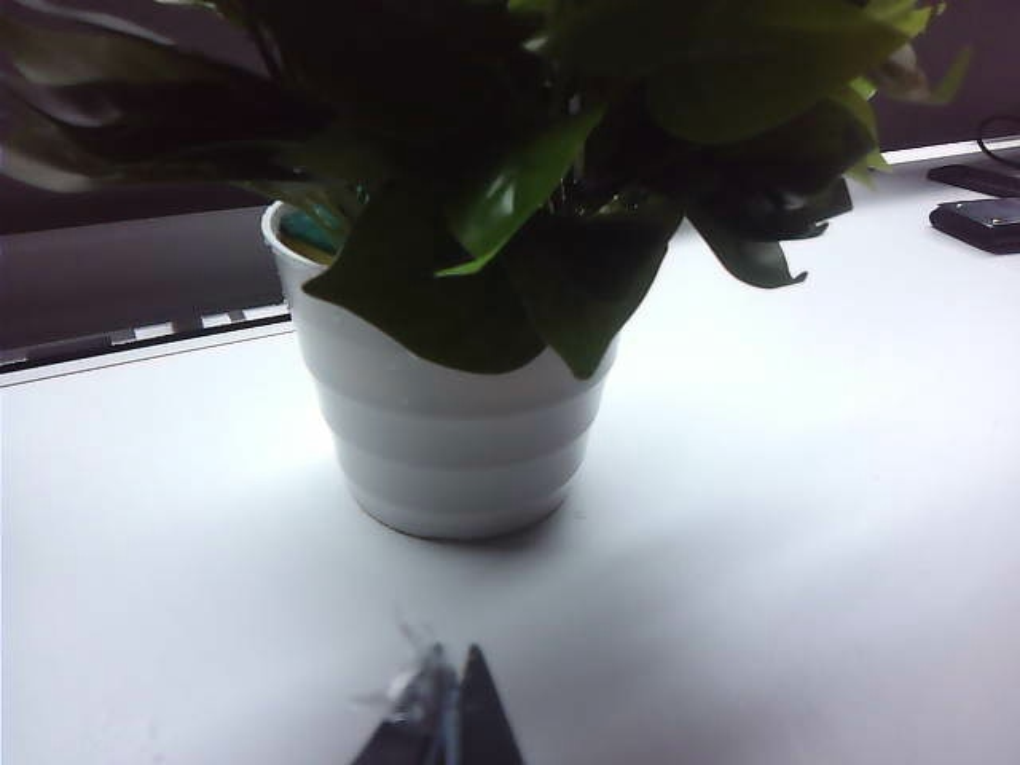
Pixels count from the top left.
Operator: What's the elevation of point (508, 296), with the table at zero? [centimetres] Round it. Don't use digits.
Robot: fifteen centimetres
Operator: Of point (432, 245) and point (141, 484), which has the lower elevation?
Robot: point (141, 484)
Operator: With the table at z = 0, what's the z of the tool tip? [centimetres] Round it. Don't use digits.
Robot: fifteen centimetres
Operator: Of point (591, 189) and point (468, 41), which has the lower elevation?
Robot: point (591, 189)
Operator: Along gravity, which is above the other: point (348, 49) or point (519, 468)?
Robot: point (348, 49)
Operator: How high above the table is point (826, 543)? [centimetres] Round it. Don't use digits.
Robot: zero centimetres
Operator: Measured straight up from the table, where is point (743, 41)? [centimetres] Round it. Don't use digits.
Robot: twenty-one centimetres
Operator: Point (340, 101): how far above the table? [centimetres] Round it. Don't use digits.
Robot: twenty centimetres
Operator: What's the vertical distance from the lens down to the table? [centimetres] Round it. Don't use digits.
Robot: twenty-three centimetres
